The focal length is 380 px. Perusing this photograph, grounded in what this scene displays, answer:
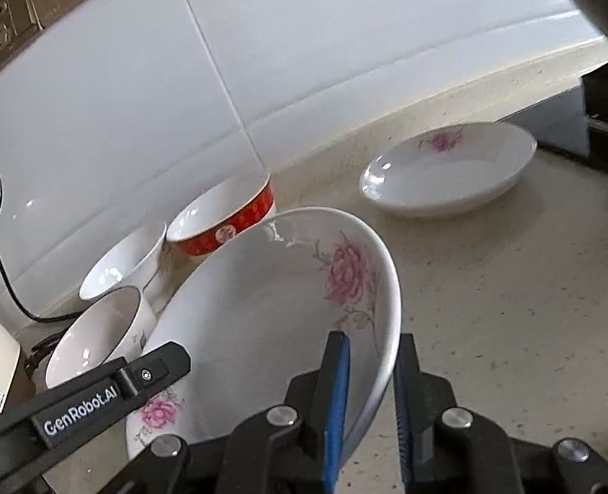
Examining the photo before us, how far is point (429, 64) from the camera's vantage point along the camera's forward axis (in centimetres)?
38.8

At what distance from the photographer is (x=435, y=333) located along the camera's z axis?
188 mm

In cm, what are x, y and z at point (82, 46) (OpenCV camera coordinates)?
(-24.0, -20.2, 30.7)

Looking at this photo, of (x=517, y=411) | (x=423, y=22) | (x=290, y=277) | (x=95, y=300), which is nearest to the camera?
(x=517, y=411)

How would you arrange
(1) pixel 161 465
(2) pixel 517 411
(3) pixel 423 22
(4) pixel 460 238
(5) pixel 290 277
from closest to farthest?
1. (1) pixel 161 465
2. (2) pixel 517 411
3. (5) pixel 290 277
4. (4) pixel 460 238
5. (3) pixel 423 22

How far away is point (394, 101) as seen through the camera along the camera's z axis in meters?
0.401

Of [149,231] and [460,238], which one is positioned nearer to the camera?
[460,238]

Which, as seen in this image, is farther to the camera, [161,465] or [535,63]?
[535,63]

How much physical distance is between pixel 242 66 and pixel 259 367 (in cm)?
30.7

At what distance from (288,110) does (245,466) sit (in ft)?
1.215

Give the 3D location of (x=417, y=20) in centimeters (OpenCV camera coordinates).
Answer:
(11.9, -25.8, 36.4)

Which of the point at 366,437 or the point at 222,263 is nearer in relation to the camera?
the point at 366,437

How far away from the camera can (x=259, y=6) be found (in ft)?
1.087

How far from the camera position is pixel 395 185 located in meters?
0.334

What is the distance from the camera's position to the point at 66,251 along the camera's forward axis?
393 millimetres

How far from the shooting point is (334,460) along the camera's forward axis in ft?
0.237

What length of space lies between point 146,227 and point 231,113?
0.151 meters

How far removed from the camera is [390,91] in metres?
0.395

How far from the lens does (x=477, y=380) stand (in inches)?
6.07

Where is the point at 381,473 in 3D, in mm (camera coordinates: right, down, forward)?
(29, 97, 139)

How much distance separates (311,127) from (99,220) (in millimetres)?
260

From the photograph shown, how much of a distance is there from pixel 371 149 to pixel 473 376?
30.2cm

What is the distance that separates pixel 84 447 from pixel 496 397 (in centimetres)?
28.7
